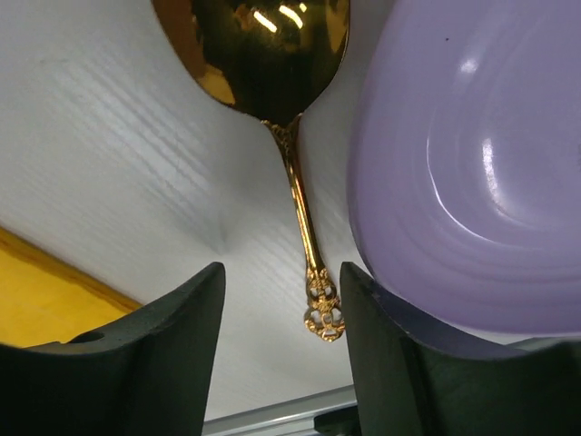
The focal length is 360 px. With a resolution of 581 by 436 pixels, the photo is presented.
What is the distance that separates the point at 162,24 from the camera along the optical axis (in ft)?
0.29

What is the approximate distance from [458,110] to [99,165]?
4.59 inches

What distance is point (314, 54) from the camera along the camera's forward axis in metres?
0.09

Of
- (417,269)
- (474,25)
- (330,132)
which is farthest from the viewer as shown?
(417,269)

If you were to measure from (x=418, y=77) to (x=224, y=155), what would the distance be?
0.06m

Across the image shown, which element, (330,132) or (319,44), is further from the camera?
(330,132)

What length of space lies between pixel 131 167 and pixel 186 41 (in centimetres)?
5.0

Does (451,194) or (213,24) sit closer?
(213,24)

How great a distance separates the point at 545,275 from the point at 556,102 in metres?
0.09

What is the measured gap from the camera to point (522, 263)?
0.511 feet

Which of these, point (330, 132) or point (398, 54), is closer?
point (398, 54)

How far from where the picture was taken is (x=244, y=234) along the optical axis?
0.15 meters

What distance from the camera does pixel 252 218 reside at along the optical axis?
0.14m

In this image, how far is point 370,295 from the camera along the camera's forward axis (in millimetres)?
106

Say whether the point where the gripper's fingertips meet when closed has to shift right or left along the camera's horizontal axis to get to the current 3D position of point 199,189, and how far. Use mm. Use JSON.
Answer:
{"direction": "left", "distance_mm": 29}

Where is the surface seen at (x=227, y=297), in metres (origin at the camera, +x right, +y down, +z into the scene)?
(-0.031, 0.038, 0.178)

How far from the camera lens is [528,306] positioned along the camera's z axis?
0.17 meters

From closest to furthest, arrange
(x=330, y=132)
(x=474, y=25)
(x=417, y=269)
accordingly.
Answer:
(x=474, y=25) → (x=330, y=132) → (x=417, y=269)

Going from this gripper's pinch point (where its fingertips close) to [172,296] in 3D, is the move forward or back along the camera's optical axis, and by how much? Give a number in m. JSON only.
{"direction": "back", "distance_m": 0.045}

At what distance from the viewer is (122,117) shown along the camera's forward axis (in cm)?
10.9

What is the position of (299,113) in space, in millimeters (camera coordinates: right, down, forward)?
(3, -32, 104)

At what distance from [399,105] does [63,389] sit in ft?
0.32

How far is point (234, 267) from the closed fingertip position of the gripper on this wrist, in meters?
0.03

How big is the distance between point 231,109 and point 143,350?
71 mm

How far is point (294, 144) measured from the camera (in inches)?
4.53

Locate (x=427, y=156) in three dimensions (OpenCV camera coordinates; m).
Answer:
(0.044, -0.021, 0.114)

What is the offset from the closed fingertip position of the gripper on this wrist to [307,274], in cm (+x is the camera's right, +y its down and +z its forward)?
(1.2, 0.5, 1.6)
